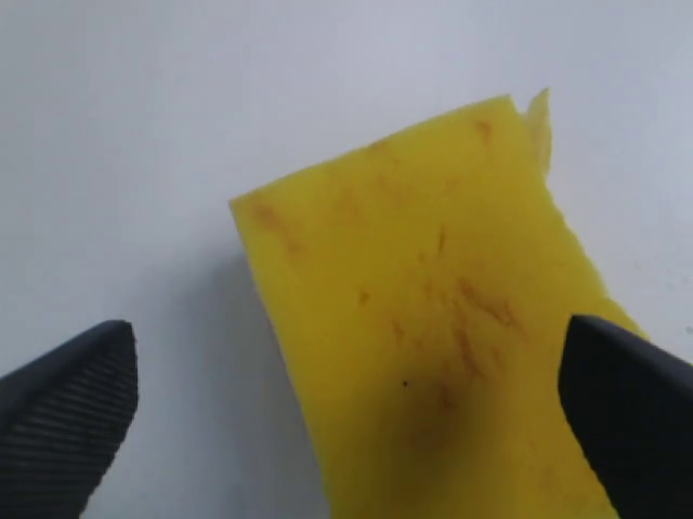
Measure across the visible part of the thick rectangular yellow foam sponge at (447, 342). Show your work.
Actual size ≈ 9.2 cm
Opposite edges: (296, 392), (606, 291)
Size in the image = √((606 − 296)² + (392 − 291)²) = 326 px
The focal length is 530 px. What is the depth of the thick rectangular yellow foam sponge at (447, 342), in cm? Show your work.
Distance = focal length × actual size / size in the image = 530 × 9.2 / 326 = 15.0 cm
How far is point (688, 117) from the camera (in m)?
0.221
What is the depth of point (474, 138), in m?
0.162
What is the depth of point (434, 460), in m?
0.146
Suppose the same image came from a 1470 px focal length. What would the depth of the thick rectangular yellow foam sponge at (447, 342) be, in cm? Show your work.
Distance = focal length × actual size / size in the image = 1470 × 9.2 / 326 = 41.5 cm
